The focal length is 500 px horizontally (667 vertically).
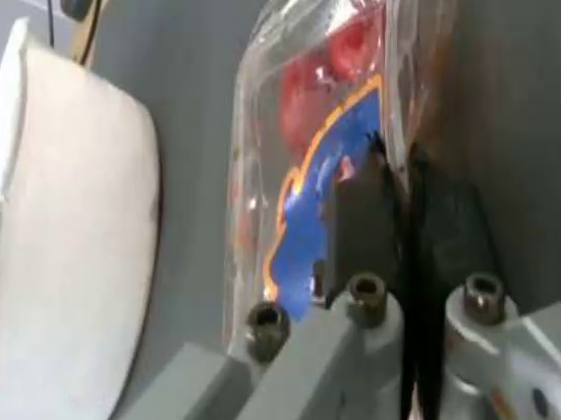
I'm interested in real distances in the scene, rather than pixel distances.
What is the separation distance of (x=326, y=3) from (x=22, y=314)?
0.206 metres

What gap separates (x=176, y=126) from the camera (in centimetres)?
33.0

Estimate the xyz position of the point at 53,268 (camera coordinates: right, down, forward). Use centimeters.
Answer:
(-11.8, 2.3, 28.4)

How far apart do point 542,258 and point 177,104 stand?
0.876 ft

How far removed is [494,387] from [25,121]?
0.273m

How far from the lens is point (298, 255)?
5.91 inches

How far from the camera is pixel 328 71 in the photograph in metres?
0.154

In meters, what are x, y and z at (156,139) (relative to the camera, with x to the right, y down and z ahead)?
(-0.084, -0.037, 0.360)

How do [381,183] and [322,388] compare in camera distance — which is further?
[381,183]

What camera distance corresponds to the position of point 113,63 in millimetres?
513

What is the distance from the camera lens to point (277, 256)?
0.517 ft

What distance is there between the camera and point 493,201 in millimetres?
126

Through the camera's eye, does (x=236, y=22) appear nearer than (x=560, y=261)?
No

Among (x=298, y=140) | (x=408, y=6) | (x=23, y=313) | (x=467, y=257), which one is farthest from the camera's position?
(x=23, y=313)

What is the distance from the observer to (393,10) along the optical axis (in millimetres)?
129

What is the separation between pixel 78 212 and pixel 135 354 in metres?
0.076

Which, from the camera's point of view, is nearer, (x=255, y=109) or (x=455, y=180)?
(x=455, y=180)

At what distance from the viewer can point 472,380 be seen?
0.085 meters

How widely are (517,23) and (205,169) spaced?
18.9 cm

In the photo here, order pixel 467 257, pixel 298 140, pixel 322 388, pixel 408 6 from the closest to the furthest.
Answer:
1. pixel 322 388
2. pixel 467 257
3. pixel 408 6
4. pixel 298 140

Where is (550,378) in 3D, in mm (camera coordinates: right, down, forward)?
(40, 19, 70)

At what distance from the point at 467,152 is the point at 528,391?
70 mm

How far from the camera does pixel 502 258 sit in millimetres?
122
